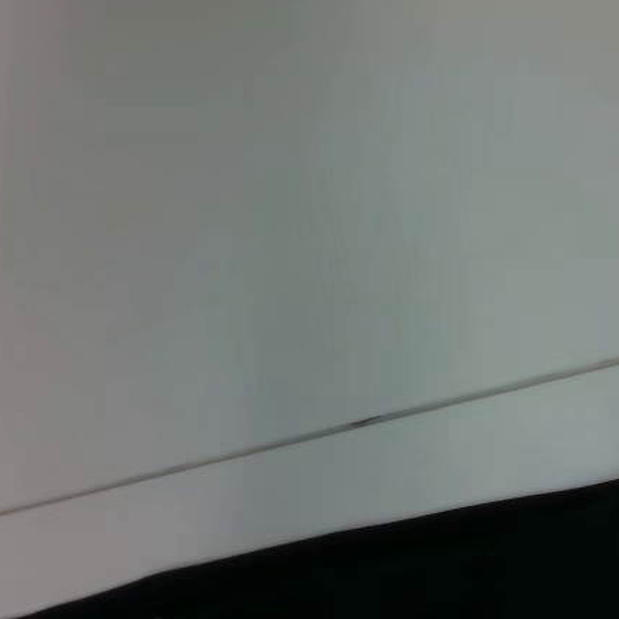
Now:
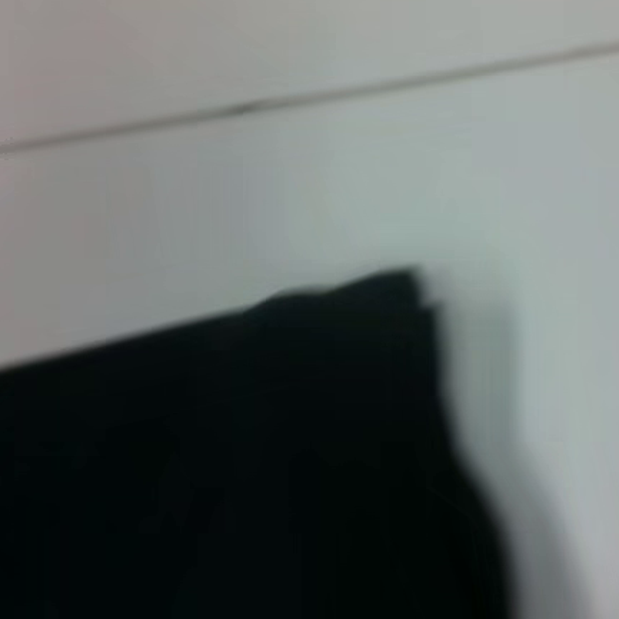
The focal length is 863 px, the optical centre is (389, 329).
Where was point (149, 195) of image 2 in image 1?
[303, 492]
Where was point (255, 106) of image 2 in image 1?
[374, 415]
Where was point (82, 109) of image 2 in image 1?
[254, 426]
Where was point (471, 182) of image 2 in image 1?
[536, 469]
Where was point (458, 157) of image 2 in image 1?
[525, 449]
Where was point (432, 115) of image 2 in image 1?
[503, 414]
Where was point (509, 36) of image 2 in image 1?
[557, 346]
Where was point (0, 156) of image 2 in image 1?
[200, 467]
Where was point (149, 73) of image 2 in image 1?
[299, 394]
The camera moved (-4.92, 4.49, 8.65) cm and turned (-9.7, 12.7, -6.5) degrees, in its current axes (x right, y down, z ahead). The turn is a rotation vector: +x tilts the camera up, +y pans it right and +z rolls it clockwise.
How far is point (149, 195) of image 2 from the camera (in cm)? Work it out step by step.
Same point in image 1: (303, 492)
Lens distortion: small
With the camera's turn undone = (303, 492) rotated by (9.7, -12.7, 6.5) degrees = (95, 326)
Disparity in y = 326 - 195 = 131 px
Pixels from centre = 326 - 329 = -3 px
Depth = (focal length * move down - pixels from centre * move ahead) / disparity = (863 * 4.49 - (-3) * 8.65) / 131 = (3874.87 - (-25.95)) / 131 = 3900.82 / 131 = 29.8 cm
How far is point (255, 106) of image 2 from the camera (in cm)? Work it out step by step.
Same point in image 1: (374, 415)
Lens distortion: small
With the camera's turn undone = (374, 415) rotated by (9.7, -12.7, 6.5) degrees = (177, 255)
Disparity in y = 255 - 106 = 149 px
Pixels from centre = 255 - 329 = -74 px
Depth = (focal length * move down - pixels from centre * move ahead) / disparity = (863 * 4.49 - (-74) * 8.65) / 149 = (3874.87 - (-640.1)) / 149 = 4514.97 / 149 = 30.3 cm
